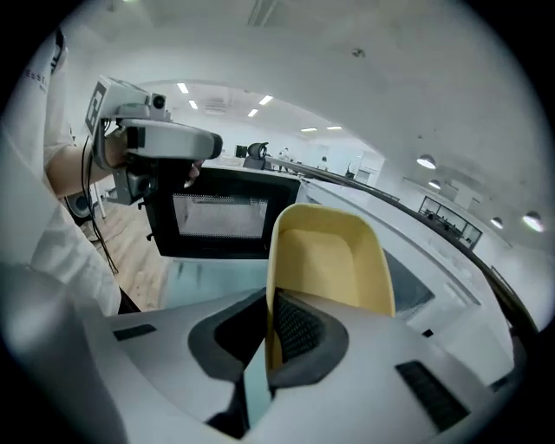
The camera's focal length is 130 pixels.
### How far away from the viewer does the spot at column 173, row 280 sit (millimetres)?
The depth is 256 mm.

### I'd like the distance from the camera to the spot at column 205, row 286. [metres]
It's 0.268 m away.

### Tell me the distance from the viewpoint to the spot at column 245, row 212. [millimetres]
Depth: 300 mm.

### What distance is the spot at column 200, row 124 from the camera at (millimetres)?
About 4263 mm.

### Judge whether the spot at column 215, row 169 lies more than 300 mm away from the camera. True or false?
false

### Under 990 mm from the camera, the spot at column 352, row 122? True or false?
false

